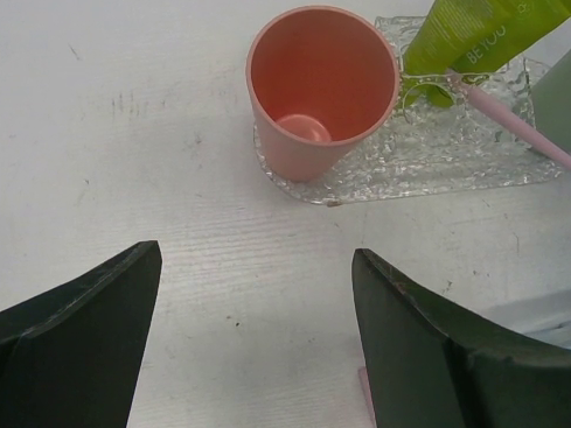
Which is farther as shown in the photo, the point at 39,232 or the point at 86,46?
the point at 86,46

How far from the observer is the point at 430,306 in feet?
0.313

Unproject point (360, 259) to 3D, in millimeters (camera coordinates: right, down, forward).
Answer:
(22, 13, 137)

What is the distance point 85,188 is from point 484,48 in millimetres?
314

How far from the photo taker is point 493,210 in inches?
15.49

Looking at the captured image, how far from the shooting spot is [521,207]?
0.396 meters

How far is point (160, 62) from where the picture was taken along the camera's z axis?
389mm

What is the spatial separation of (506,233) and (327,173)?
6.26 inches

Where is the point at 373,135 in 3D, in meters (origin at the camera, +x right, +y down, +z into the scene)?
(0.074, -0.067, 0.393)

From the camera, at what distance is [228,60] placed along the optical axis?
15.56 inches

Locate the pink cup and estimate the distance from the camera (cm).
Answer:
(318, 82), 33.7 cm

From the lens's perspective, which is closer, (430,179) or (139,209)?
(139,209)

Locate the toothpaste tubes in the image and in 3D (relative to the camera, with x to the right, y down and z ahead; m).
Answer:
[488,12], at (0.114, -0.114, 0.257)

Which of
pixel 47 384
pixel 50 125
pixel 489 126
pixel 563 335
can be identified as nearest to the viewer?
pixel 47 384

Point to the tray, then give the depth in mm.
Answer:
(430, 158), 394 mm

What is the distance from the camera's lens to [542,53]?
423 millimetres

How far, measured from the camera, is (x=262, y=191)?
0.379 m

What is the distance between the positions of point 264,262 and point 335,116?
130 millimetres

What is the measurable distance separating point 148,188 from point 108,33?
14.5cm

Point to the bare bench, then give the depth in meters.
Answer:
(74, 93), 0.378 meters

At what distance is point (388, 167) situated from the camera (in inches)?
15.34
